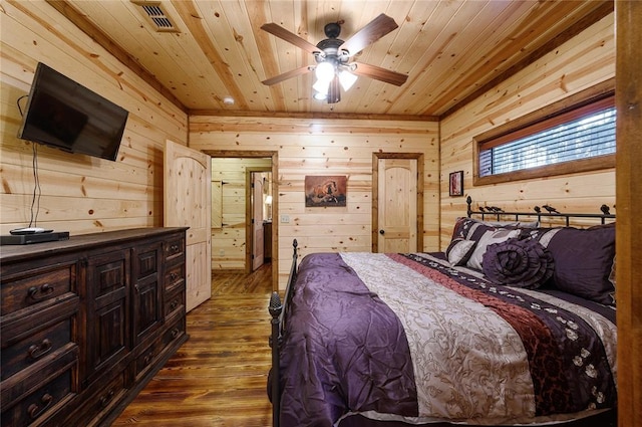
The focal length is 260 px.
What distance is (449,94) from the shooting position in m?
3.22

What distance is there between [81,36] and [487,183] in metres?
3.96

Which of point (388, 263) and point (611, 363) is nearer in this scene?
point (611, 363)

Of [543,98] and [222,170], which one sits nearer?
[543,98]

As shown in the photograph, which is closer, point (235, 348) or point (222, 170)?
point (235, 348)

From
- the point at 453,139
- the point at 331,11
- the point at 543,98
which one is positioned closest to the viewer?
the point at 331,11

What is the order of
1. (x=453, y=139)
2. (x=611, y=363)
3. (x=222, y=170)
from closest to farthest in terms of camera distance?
(x=611, y=363) < (x=453, y=139) < (x=222, y=170)

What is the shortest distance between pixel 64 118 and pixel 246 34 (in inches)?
55.3

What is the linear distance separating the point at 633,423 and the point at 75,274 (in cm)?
199

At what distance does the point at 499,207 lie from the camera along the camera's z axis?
2748 millimetres

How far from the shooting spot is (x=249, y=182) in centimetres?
511

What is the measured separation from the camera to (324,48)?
6.47 feet

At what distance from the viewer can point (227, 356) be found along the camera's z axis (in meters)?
2.21

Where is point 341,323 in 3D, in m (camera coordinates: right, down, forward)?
(0.09, 0.47, 1.11)

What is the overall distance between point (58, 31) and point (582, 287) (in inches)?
143

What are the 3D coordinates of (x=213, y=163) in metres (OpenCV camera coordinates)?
(-2.25, -1.05, 5.35)

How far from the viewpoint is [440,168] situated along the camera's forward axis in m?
3.90

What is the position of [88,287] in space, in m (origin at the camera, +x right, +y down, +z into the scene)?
(-1.25, 0.40, 1.37)

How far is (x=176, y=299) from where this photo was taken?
2338 mm

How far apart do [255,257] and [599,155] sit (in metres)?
4.94

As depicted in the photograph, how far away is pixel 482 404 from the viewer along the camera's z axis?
1.02 m

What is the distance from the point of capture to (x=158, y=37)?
213 centimetres

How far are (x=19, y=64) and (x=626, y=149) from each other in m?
2.67
